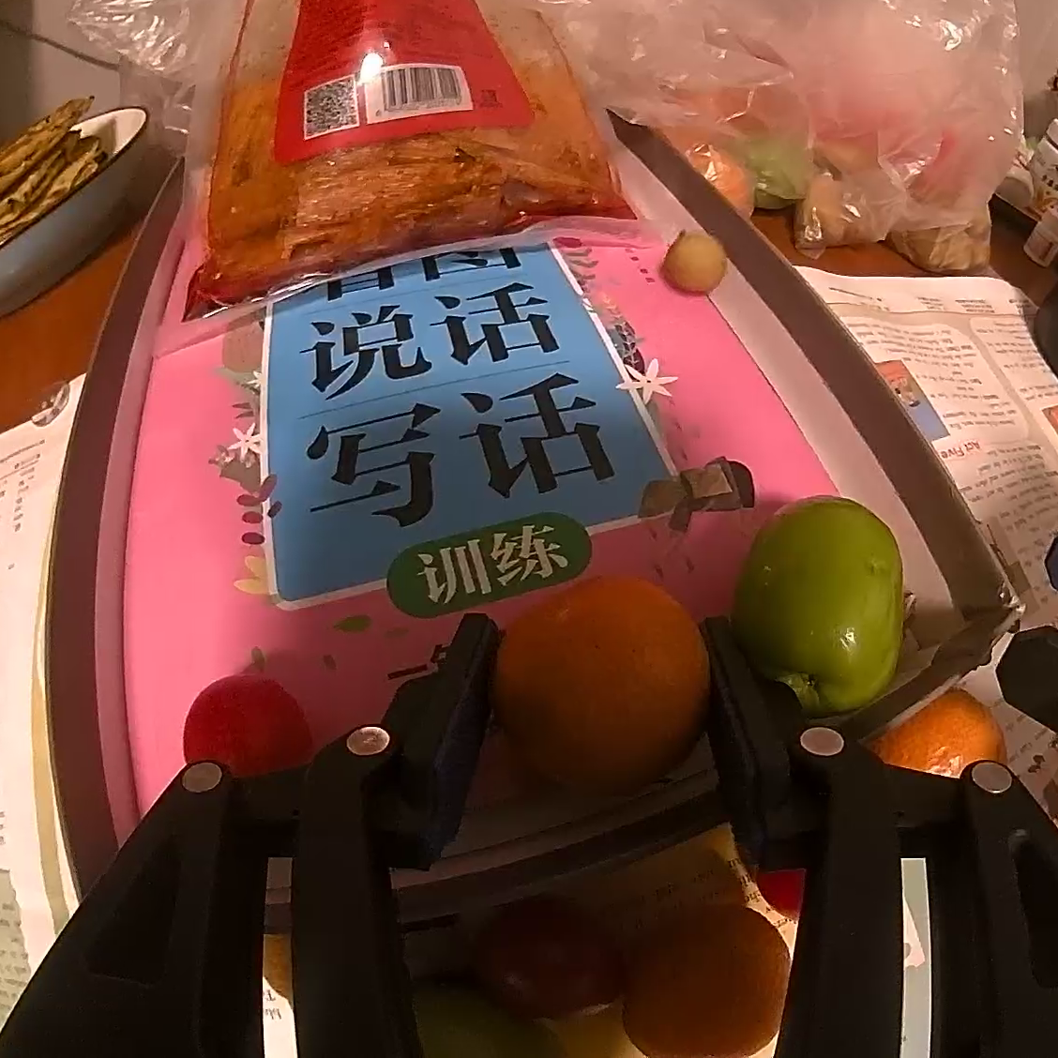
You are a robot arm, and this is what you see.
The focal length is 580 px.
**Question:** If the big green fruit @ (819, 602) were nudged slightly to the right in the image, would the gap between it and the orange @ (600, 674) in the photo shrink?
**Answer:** No.

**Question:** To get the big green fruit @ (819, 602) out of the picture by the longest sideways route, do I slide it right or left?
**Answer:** Left.

